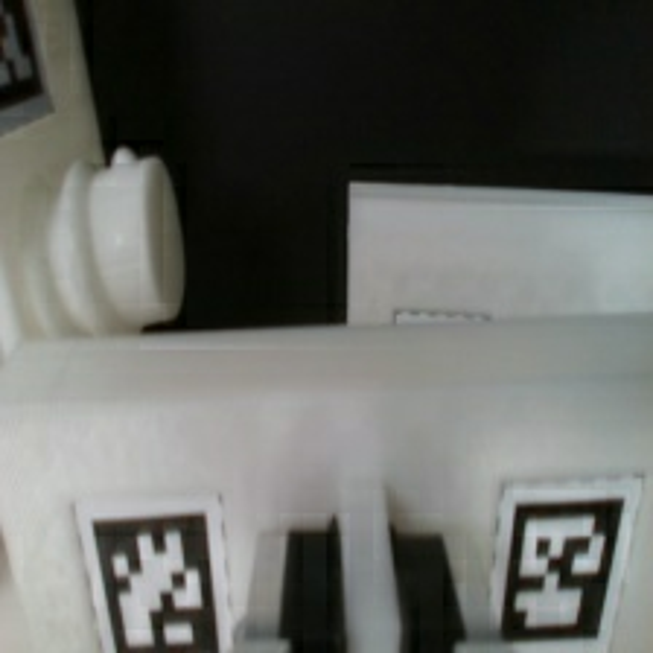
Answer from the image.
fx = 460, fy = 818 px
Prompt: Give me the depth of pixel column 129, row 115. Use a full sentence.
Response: The distance between the lens and pixel column 129, row 115 is 125 mm.

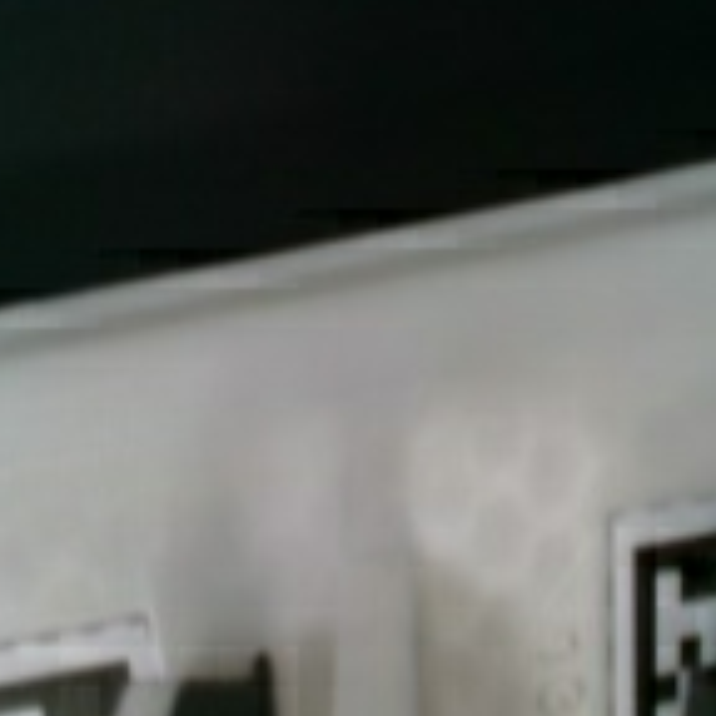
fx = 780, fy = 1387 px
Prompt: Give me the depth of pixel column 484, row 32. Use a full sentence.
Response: The distance between the lens and pixel column 484, row 32 is 83 mm.

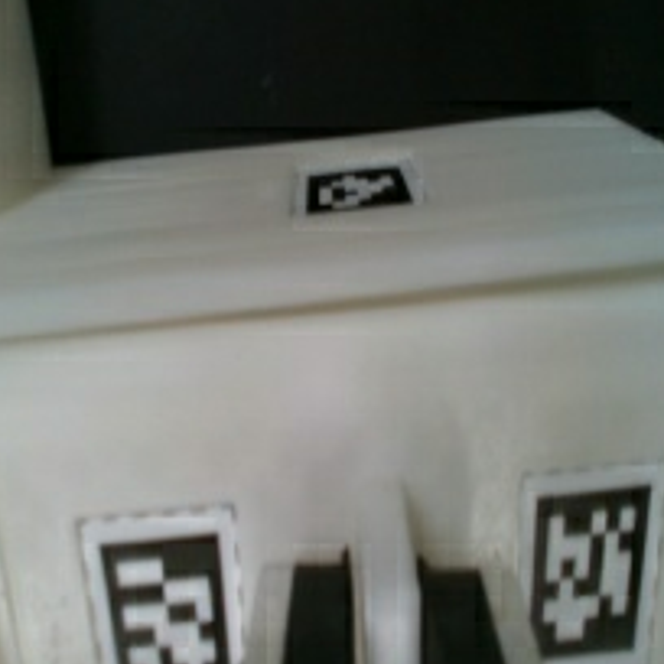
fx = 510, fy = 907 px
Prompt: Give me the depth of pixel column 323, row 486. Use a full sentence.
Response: The distance between the lens and pixel column 323, row 486 is 84 mm.

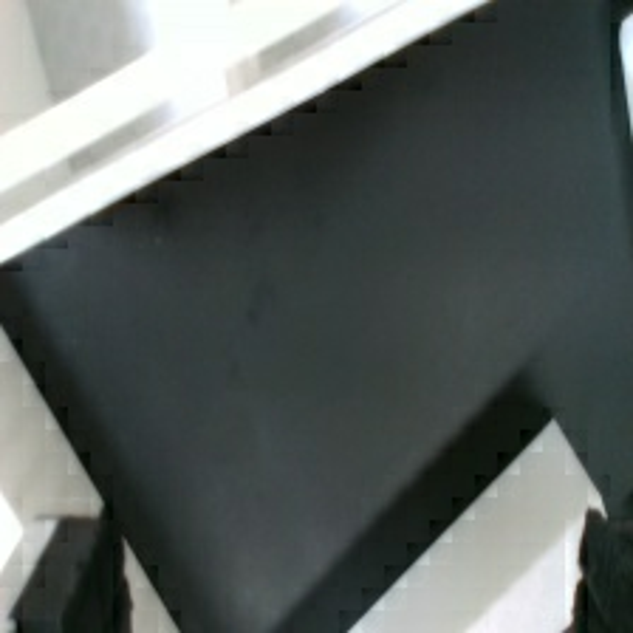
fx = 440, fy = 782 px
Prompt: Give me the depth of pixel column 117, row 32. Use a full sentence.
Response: The distance between the lens and pixel column 117, row 32 is 141 mm.

